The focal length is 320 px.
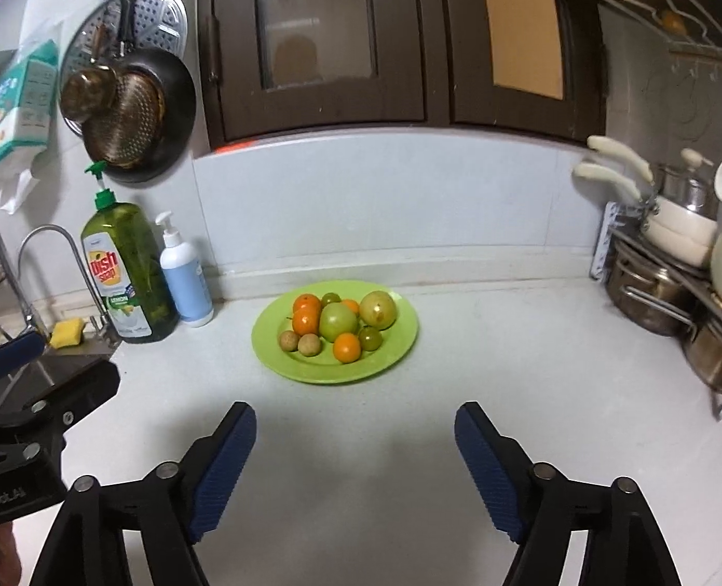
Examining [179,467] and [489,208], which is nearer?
[179,467]

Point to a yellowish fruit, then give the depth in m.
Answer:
[378,310], 0.399 m

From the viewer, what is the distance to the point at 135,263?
14.78 inches

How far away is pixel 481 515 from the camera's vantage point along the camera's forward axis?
0.678 ft

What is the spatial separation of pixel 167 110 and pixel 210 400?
398 millimetres

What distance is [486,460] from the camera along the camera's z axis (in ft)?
0.278

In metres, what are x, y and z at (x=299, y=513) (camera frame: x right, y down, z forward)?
(-0.051, 0.185, 0.220)

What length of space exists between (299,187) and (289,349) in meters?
0.240

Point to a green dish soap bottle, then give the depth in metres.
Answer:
(122, 276), 0.368 metres

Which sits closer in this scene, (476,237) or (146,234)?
(146,234)

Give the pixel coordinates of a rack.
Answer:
(683, 282)

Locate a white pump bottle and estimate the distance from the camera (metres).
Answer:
[185, 282], 0.421 metres

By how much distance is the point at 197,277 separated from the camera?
0.436 meters

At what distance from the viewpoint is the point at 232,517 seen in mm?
212

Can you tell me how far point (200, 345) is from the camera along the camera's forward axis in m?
0.426

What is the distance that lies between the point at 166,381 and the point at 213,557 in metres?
0.251

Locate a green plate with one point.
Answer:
(397, 345)

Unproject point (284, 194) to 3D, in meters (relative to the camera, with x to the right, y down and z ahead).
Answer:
(-0.114, -0.151, 0.461)

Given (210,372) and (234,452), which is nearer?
(234,452)

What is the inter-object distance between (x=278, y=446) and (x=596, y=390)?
37.5 centimetres

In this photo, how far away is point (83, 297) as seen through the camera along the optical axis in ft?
1.665

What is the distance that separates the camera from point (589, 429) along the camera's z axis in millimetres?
259

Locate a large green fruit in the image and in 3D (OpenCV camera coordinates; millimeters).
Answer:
(337,321), at (-28, 35, 385)
